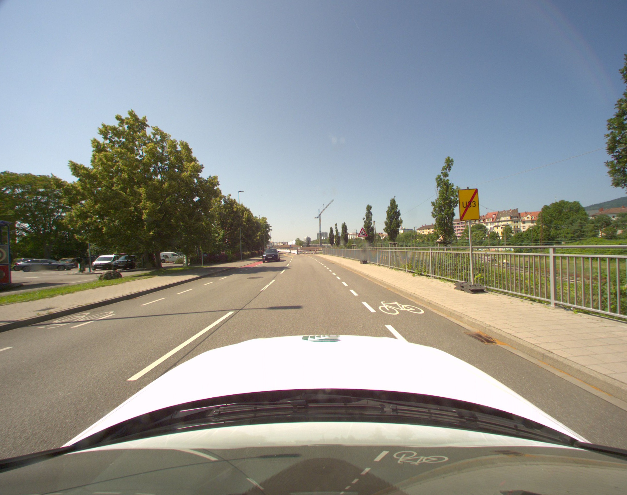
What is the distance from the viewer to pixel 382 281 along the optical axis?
9789mm

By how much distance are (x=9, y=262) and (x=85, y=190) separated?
23.7ft

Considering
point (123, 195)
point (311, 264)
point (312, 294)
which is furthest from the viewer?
point (311, 264)

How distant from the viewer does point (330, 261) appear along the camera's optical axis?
2665cm

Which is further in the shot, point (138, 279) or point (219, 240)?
point (219, 240)

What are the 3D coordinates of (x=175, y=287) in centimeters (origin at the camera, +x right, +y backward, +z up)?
(-649, -1066, -186)

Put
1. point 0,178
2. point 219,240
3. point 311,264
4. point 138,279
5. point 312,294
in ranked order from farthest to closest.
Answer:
point 0,178 > point 219,240 > point 311,264 > point 138,279 > point 312,294

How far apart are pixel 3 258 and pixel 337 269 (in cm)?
2099

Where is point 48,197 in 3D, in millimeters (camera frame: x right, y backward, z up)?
(-43720, -38101, 7815)

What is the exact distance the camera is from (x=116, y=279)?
41.8ft

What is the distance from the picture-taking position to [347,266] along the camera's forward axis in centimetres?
1798

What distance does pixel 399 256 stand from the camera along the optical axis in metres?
13.3

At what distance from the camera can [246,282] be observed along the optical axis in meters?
11.2

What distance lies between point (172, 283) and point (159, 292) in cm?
190

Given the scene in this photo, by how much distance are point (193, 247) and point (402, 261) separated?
16.9 meters

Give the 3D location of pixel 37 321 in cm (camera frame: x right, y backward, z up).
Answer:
(-689, -576, -182)

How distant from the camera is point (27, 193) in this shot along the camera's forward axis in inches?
1396

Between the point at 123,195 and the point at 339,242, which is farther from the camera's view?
the point at 339,242

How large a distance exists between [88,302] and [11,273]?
1448 centimetres

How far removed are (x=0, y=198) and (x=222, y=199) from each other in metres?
31.8

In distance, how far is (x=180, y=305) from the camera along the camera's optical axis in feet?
22.2

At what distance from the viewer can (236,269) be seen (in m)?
19.5

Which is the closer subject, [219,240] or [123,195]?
[123,195]
